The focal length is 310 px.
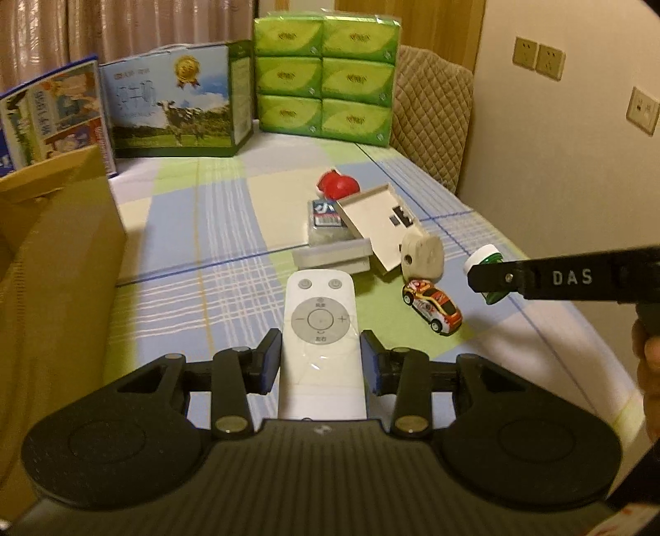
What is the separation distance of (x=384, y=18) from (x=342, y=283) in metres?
0.49

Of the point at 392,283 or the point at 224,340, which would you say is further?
the point at 392,283

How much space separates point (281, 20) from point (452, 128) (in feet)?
1.89

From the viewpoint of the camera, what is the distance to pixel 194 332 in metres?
0.24

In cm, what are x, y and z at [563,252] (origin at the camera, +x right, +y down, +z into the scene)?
(66.3, -2.3, 65.6)

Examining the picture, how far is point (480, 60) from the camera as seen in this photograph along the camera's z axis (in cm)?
71.7

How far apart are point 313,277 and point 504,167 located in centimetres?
87.3

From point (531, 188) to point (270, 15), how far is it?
0.79 meters

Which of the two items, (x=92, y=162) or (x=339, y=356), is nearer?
(x=339, y=356)

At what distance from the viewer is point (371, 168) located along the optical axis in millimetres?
487

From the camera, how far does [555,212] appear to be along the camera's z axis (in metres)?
0.66

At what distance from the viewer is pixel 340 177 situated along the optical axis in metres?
0.37

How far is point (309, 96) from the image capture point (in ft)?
1.69

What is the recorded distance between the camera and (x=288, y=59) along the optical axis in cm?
47.2

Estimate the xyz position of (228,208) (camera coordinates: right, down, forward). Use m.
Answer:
(-0.122, -0.069, 0.382)

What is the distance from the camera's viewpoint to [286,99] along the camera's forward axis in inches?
20.78

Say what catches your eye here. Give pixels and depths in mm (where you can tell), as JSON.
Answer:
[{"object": "white open box", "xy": [382, 227], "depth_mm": 319}, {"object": "white remote control", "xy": [320, 313], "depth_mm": 160}, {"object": "green tissue pack", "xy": [326, 74], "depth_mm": 480}, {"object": "quilted chair", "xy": [433, 111], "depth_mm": 733}, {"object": "brown cardboard box", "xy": [54, 264]}, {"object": "card pack", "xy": [326, 219], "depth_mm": 325}]

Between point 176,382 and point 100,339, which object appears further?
point 100,339
